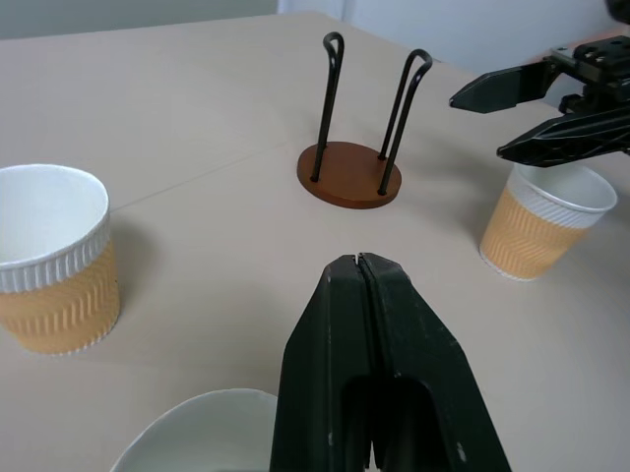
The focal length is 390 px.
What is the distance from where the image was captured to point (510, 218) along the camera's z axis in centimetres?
29.6

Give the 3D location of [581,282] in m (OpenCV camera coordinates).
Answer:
(0.227, 0.038, 0.328)

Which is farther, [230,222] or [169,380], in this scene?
[230,222]

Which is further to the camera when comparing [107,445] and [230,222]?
[230,222]

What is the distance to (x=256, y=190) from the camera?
359 mm

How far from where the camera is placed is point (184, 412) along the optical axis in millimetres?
125

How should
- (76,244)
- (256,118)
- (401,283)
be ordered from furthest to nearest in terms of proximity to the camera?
1. (256,118)
2. (76,244)
3. (401,283)

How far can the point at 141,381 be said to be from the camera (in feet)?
0.722

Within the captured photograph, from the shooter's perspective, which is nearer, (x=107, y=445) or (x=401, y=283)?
(x=401, y=283)

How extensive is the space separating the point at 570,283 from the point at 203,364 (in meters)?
0.300

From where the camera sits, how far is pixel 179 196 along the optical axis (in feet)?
1.113

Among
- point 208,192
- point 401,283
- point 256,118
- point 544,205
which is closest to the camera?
point 401,283

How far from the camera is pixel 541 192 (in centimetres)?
26.5

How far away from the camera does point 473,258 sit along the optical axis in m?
0.333

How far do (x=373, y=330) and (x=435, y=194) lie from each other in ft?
1.143

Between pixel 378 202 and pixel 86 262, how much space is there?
247mm

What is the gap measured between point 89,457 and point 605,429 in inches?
11.71

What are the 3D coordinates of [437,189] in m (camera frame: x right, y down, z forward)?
(0.125, -0.050, 0.398)

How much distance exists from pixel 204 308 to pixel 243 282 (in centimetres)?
3.4

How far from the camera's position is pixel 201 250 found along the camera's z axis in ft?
0.982

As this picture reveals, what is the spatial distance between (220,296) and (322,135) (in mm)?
172

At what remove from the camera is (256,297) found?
0.900 feet

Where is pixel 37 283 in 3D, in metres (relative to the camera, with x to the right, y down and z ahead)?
(-0.126, 0.021, 0.174)
